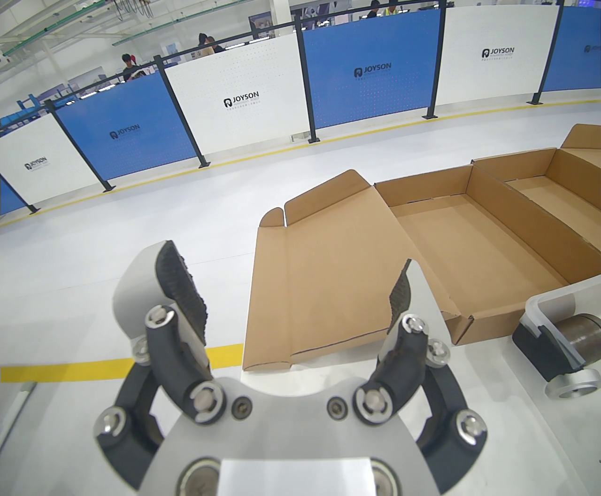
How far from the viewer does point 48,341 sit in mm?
1240

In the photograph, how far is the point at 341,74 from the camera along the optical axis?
2326 mm

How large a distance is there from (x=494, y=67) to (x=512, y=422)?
3751mm

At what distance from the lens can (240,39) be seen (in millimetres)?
2341

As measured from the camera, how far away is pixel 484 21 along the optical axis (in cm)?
201.4

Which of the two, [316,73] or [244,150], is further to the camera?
[244,150]

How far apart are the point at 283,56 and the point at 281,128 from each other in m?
0.731

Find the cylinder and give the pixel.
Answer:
(580, 330)

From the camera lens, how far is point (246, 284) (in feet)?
4.147

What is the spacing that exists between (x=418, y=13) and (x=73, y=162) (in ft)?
14.237

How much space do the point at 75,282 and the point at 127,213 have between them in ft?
3.038

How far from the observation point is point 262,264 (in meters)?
0.429

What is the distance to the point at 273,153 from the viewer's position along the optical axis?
8.865ft

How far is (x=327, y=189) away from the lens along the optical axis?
0.465m

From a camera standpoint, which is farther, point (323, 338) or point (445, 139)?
point (445, 139)

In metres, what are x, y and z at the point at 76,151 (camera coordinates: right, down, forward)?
(-2.755, -1.261, 2.685)

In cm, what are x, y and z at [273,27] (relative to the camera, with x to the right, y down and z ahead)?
(-18.0, -223.0, 211.9)

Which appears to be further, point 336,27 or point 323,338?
point 336,27
